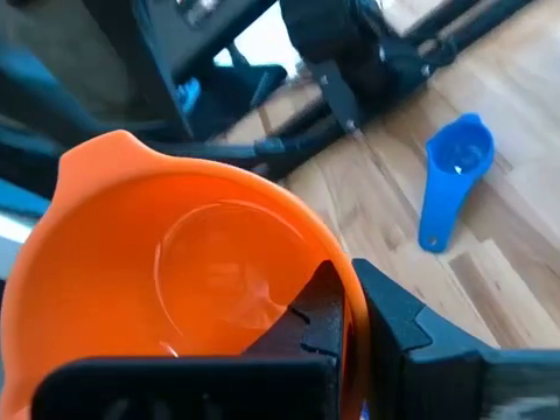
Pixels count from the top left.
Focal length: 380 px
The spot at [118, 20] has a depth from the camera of 14 cm.
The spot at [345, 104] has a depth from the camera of 48 cm.
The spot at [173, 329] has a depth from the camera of 13 cm.
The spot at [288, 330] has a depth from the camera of 6 cm.
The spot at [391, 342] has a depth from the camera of 6 cm.
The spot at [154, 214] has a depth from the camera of 11 cm.
